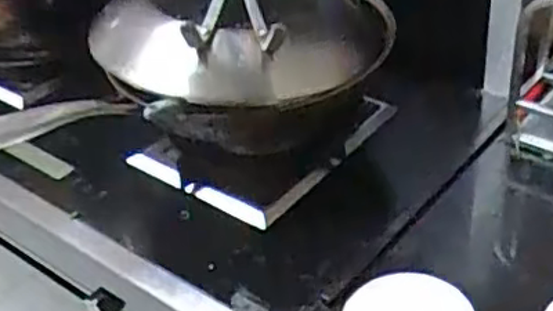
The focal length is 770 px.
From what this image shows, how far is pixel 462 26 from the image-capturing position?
3.290ft

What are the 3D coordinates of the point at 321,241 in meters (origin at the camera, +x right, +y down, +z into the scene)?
(0.046, 0.089, 0.792)

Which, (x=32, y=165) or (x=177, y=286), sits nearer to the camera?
(x=177, y=286)

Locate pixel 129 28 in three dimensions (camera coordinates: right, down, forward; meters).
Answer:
(-0.166, -0.143, 0.873)

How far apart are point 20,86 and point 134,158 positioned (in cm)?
29.8

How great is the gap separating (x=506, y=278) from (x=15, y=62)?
29.61 inches

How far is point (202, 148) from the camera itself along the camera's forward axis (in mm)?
945

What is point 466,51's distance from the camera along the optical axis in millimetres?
1031

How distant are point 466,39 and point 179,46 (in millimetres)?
434

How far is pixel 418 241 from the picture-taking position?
0.816m

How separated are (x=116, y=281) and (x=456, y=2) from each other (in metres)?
0.538

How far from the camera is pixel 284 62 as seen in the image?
0.770m

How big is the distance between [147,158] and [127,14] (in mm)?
190

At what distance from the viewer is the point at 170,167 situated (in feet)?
3.102

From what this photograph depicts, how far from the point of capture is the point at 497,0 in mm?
926

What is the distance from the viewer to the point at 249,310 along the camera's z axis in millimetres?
745

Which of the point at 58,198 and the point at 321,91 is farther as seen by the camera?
the point at 58,198

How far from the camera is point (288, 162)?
95.4 centimetres

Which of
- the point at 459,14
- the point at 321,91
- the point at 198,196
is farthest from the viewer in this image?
the point at 459,14

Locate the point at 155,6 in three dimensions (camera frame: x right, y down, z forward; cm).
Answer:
(-13.2, -16.3, 84.8)

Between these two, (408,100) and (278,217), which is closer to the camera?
(278,217)

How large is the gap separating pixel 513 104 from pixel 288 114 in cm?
28.8

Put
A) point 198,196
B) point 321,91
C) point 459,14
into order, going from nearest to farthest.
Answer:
1. point 321,91
2. point 198,196
3. point 459,14
